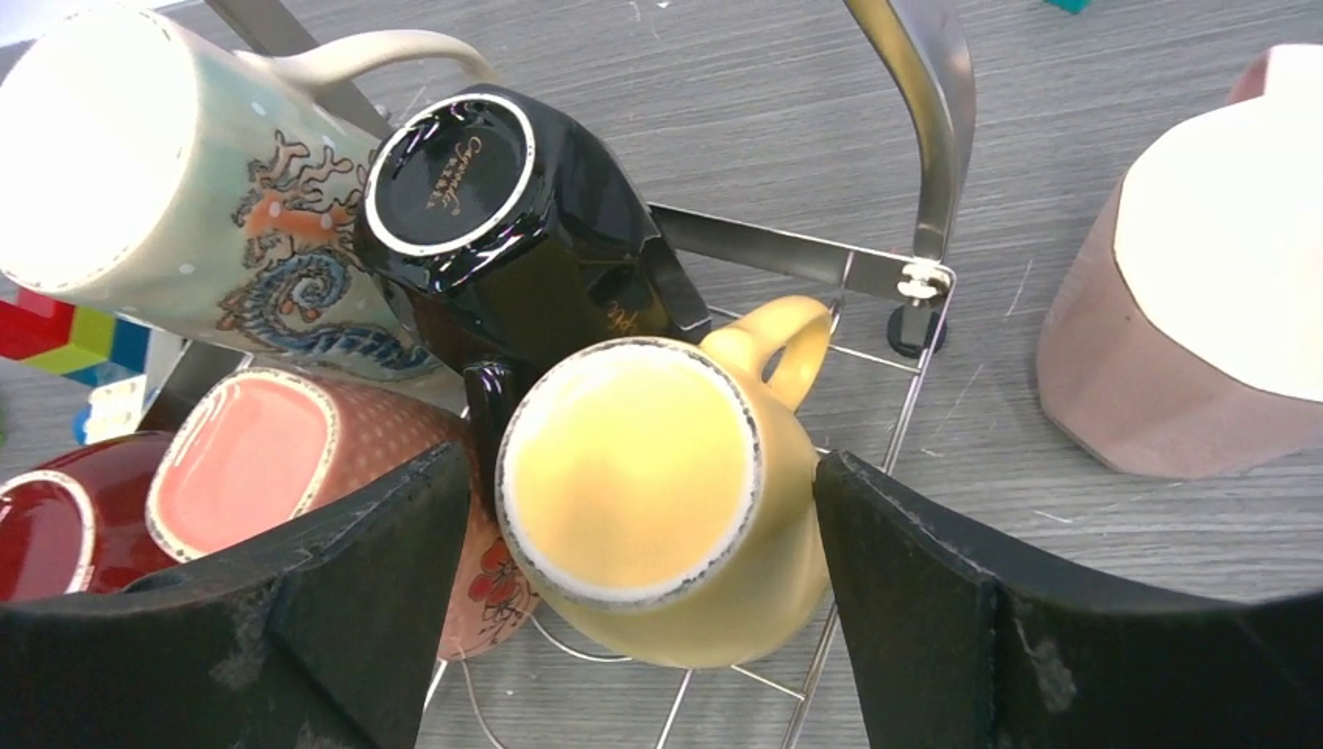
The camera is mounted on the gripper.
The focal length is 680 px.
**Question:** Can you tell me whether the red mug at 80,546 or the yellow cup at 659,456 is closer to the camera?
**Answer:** Looks like the yellow cup.

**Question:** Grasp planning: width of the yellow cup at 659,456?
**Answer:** It's about 0.068 metres across.

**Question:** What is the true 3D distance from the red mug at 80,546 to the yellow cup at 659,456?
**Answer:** Somewhere around 0.178 metres.

